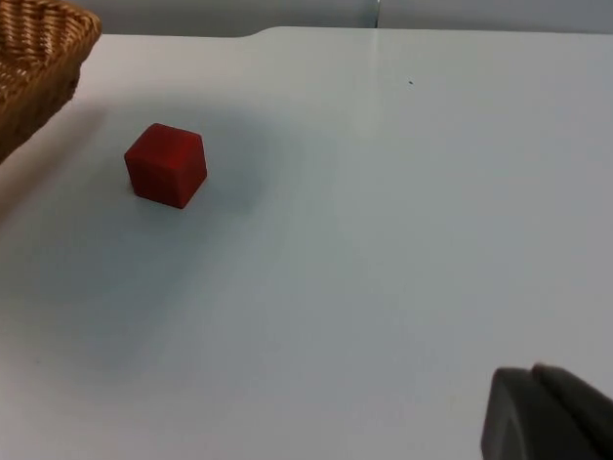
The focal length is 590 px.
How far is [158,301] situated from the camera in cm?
46.1

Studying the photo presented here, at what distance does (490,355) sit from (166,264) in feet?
0.859

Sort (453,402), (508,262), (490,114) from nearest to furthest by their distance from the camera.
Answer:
(453,402), (508,262), (490,114)

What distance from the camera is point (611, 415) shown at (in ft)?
0.318

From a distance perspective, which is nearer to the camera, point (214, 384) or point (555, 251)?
point (214, 384)

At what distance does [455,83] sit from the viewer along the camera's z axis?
2.222ft

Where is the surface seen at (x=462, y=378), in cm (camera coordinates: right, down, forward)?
(11.0, 10.5, 41.9)

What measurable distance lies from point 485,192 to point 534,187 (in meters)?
0.047

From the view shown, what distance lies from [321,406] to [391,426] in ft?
0.158

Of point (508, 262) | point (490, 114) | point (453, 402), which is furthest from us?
point (490, 114)

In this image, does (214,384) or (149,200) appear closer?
(214,384)

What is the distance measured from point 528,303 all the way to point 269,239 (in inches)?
8.43

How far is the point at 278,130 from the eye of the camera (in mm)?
612

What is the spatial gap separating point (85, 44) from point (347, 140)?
25.5 cm

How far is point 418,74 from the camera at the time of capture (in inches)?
27.09

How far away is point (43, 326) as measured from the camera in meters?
0.442

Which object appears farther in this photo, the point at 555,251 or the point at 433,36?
the point at 433,36

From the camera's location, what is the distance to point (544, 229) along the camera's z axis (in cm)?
52.2

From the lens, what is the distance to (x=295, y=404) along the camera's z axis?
40.2 cm

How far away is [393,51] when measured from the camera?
0.722m

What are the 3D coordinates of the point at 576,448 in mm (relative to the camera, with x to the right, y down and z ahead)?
(39, 32, 86)

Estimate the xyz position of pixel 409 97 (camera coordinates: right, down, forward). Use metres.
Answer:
(0.112, -0.145, 0.657)

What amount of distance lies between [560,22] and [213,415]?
0.665 meters
